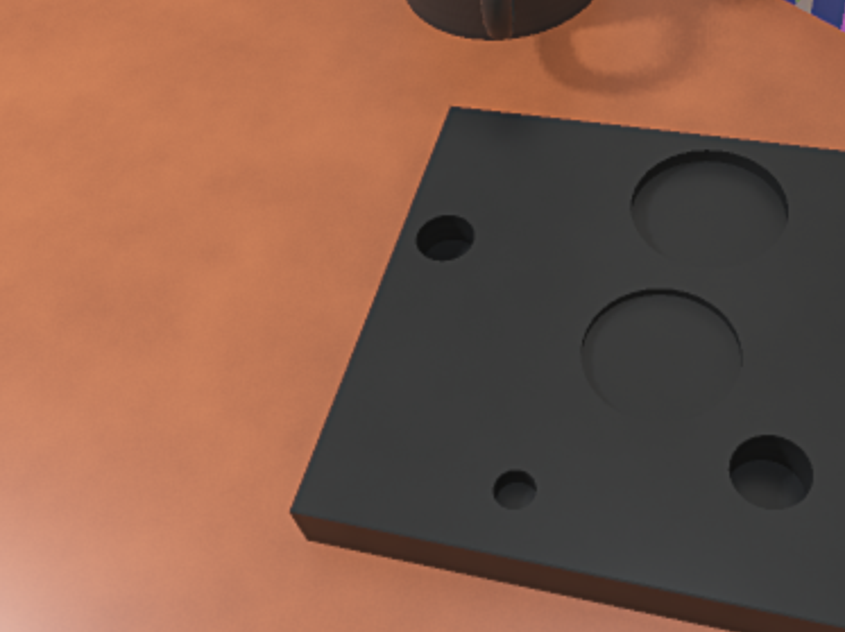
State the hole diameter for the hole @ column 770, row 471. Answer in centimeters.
2.1
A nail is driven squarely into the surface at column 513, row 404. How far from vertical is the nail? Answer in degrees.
0
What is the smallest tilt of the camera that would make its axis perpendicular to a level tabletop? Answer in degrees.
36
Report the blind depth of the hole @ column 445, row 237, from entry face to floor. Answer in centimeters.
1.2
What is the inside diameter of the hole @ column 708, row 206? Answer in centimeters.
4.7
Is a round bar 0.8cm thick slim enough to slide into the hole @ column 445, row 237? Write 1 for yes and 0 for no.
1
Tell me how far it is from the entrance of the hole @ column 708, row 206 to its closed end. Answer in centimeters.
0.5
